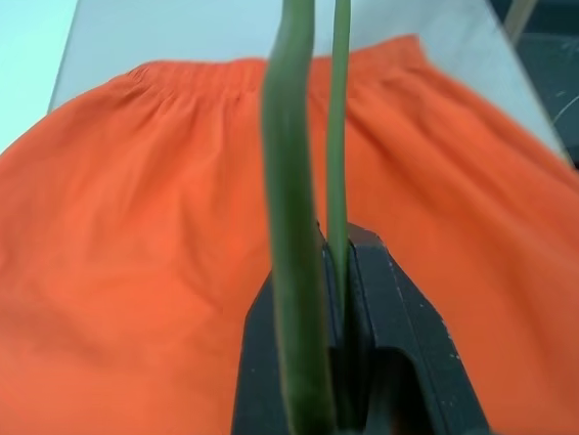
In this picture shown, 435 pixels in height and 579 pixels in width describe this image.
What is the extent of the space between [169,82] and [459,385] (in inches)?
11.62

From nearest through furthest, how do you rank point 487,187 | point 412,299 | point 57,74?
1. point 412,299
2. point 487,187
3. point 57,74

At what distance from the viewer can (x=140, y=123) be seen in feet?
0.899

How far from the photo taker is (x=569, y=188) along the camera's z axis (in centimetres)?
22.1

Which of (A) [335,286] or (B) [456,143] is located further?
(B) [456,143]

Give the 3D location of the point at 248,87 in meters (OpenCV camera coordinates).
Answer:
(-0.030, -0.094, 0.290)

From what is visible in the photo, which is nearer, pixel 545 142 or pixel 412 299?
pixel 412 299

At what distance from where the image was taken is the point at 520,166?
0.226 meters

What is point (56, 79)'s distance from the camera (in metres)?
0.349

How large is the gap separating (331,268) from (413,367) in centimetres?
2.2

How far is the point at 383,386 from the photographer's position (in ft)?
0.207

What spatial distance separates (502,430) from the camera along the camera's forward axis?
182mm

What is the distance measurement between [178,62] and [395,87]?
0.161 meters

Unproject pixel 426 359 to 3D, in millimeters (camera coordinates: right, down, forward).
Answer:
(21, 21, 60)

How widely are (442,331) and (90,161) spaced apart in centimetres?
25.1

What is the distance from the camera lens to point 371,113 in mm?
262

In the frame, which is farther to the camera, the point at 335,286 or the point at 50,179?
the point at 50,179

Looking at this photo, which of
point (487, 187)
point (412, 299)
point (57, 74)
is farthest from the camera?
point (57, 74)

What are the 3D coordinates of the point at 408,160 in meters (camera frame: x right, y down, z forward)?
(0.071, -0.034, 0.241)

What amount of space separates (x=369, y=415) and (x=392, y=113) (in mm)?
227

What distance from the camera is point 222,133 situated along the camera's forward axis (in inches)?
10.54

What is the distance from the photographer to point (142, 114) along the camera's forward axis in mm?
278

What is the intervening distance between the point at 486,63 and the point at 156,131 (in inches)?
9.76
